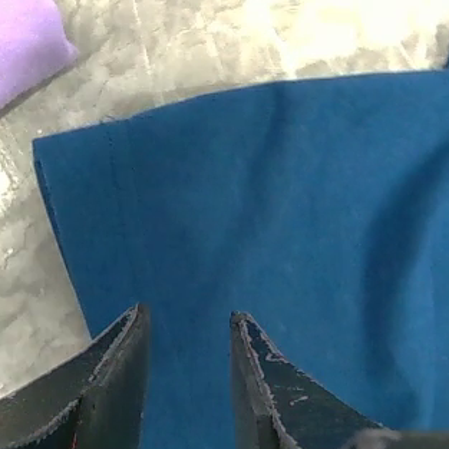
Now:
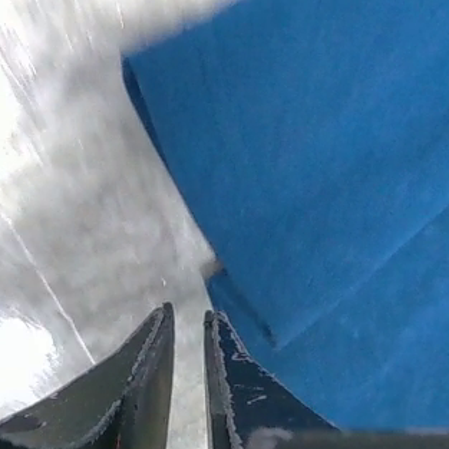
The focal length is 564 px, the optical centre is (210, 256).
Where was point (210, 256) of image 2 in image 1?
out of view
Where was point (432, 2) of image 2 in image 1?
[317, 211]
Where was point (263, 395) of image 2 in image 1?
on the gripper
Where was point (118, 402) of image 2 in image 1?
on the gripper
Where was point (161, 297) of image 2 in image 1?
out of view
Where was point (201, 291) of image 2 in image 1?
out of view
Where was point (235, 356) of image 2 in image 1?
on the gripper
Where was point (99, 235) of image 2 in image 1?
out of view
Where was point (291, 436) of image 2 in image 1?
on the gripper
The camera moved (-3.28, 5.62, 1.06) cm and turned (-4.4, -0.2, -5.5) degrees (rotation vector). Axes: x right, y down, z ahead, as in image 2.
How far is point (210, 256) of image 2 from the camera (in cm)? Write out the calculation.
Match in image 1: out of view, so can't triangulate
Estimated depth ≈ 18.7 cm
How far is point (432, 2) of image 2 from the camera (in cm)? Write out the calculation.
Match in image 1: (317, 211)
Lens distortion: small
Corrected for the turn = (317, 211) rotated by (4.4, 0.2, 5.5) degrees = (326, 178)
Parallax in y = 178 − 2 = 176 px
Pixels from centre = 178 − 256 = -78 px
Depth = (focal length × move down − pixels from centre × move ahead) / parallax = (564 × 5.62 − (-78) × 1.06) / 176 = (3169.68 − (-82.68)) / 176 = 3252.36 / 176 = 18.5 cm
